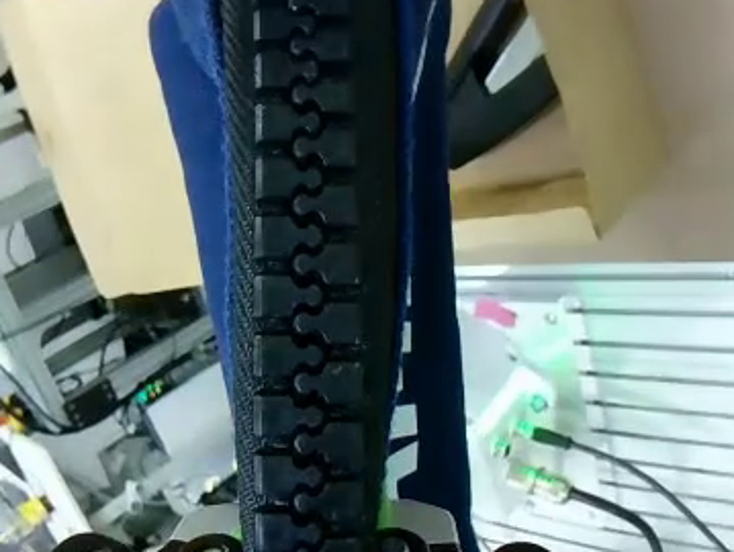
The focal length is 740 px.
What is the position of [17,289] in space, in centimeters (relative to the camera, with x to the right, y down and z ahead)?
(-91.4, 3.5, 180.7)

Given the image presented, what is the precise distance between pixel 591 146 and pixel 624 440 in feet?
1.306

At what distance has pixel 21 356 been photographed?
5.782 ft

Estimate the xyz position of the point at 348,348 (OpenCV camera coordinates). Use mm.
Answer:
(-2, 8, 86)

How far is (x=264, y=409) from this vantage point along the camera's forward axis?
85 mm

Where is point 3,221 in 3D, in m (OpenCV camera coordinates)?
(-0.964, -0.147, 1.816)

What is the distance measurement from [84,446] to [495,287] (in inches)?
65.74

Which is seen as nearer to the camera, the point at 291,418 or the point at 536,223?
the point at 291,418

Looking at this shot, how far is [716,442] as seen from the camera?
54.5 cm

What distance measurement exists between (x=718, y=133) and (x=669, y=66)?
0.038 metres

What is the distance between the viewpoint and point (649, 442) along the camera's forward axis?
1.939 ft

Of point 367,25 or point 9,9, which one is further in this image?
point 9,9

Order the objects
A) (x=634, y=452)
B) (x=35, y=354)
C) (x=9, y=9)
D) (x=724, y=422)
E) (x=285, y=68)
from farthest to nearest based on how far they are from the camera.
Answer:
1. (x=35, y=354)
2. (x=634, y=452)
3. (x=724, y=422)
4. (x=9, y=9)
5. (x=285, y=68)

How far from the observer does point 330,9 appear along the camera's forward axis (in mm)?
86

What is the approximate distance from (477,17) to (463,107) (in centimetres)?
4.9

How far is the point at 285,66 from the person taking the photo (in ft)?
0.277

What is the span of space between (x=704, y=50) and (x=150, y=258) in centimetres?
35.2

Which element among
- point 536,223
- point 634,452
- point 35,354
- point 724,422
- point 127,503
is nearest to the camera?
point 536,223

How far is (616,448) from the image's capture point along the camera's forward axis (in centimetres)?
61.5

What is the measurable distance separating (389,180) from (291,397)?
28 mm

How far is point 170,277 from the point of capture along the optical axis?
0.468 meters

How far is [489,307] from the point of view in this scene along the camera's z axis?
63.4 cm
